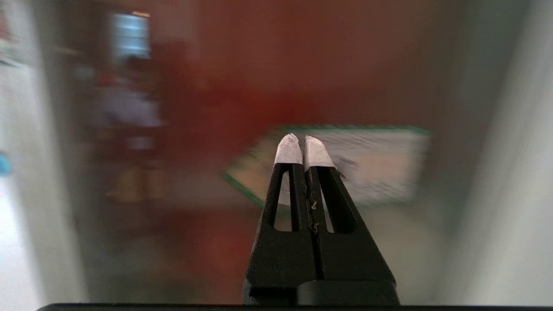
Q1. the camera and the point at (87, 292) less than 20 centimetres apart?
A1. No

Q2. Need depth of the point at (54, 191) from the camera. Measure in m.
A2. 0.304 metres

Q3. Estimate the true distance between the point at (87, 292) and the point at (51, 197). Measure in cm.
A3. 14.1 centimetres

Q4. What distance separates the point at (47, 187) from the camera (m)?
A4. 0.297 metres

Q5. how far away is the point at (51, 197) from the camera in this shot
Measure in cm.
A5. 30.3 centimetres

